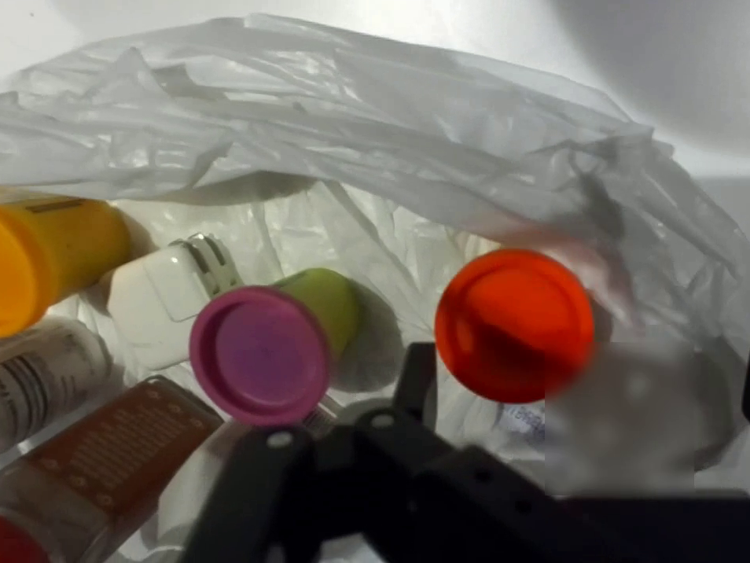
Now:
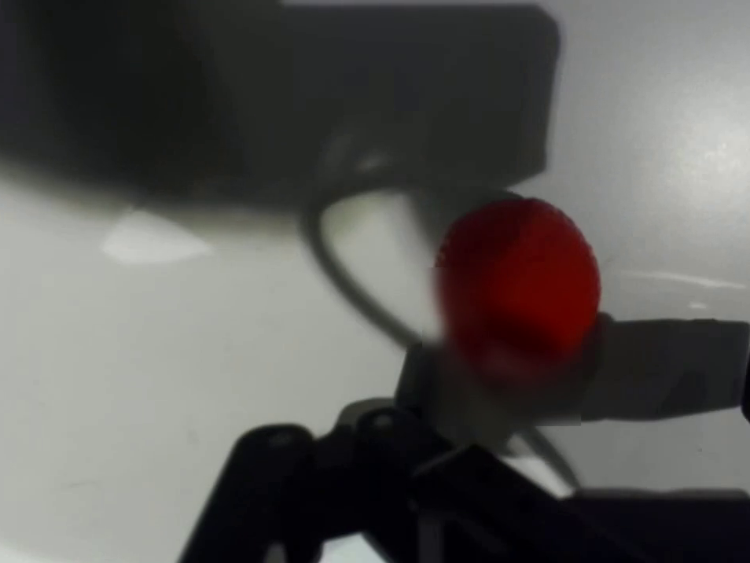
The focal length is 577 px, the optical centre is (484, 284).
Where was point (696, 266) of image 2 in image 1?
out of view
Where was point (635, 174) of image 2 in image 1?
out of view
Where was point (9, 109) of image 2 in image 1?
out of view
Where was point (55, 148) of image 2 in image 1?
out of view
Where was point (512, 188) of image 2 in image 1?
out of view
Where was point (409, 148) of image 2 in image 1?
out of view
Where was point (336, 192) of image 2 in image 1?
out of view
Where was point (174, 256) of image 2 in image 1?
out of view
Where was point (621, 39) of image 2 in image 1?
out of view
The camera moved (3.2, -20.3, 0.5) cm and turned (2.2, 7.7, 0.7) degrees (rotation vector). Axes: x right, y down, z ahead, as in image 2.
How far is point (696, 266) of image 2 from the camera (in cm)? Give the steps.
Match in image 1: out of view, so can't triangulate
Depth: about 17.2 cm
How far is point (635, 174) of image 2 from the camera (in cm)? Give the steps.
Match in image 1: out of view, so can't triangulate
Depth: about 16.5 cm
